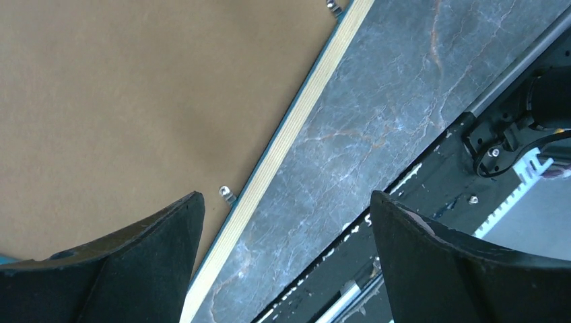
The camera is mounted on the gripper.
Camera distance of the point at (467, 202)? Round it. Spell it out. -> thirty-one centimetres
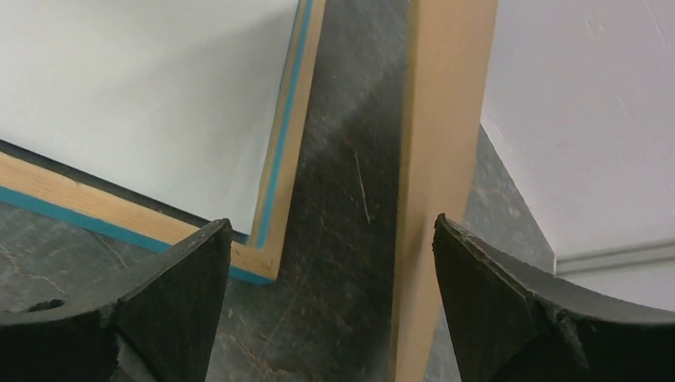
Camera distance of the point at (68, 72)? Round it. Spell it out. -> twenty-two centimetres
